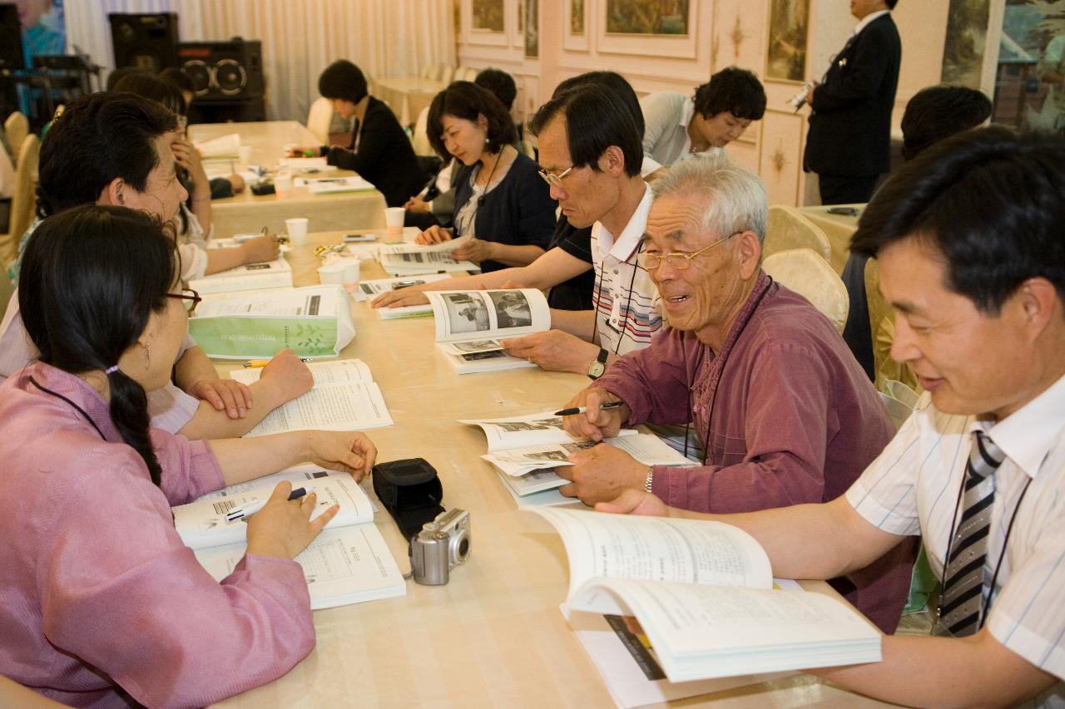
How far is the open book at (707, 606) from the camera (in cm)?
100.5
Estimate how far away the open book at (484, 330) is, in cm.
245.3
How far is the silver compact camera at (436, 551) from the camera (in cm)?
127.7
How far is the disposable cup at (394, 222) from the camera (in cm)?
365.0
